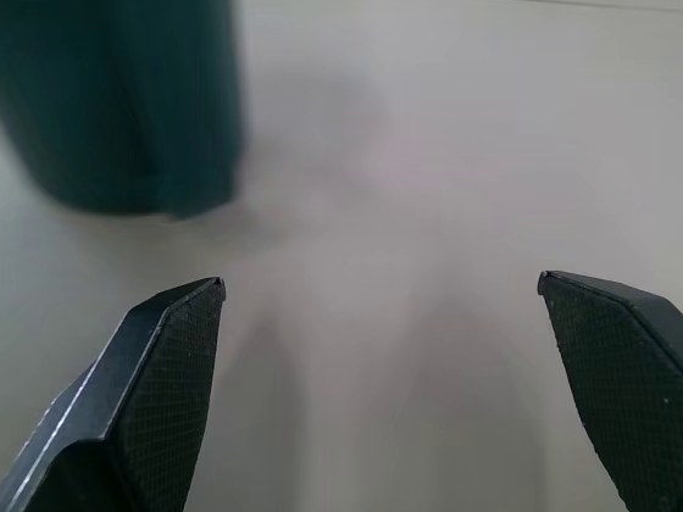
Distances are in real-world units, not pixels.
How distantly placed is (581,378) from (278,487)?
6.3cm

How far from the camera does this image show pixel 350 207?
0.156 metres

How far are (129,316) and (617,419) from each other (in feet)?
0.249

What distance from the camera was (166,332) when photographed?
0.070m

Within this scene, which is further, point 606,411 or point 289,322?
point 289,322

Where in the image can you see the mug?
(104, 88)

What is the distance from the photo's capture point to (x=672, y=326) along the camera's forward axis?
0.069 metres

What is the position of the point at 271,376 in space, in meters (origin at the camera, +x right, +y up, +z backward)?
(-0.017, -0.029, -0.115)

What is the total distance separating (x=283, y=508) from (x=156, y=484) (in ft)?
0.134

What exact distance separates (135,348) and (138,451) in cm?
1.4

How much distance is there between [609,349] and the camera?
0.076 meters

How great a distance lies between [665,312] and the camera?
7.2cm

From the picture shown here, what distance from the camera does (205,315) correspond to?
0.293ft

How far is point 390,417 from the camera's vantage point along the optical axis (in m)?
0.109

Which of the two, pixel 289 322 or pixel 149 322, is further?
pixel 289 322

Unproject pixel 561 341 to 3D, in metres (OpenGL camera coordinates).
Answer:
(0.042, -0.017, -0.093)

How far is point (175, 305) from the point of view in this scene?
7.6 cm

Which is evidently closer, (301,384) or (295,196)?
(301,384)
